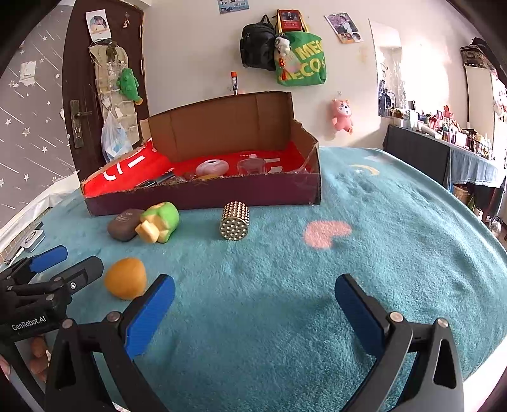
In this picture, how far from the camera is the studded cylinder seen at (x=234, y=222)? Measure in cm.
From the lens, the studded cylinder seen at (x=234, y=222) is about 16.3 cm away.
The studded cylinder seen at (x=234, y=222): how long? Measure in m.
The physical length of the studded cylinder seen at (x=234, y=222) comes to roughly 0.036 m.
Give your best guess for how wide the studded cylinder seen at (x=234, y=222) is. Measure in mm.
Measured across, the studded cylinder seen at (x=234, y=222) comes to 24 mm.
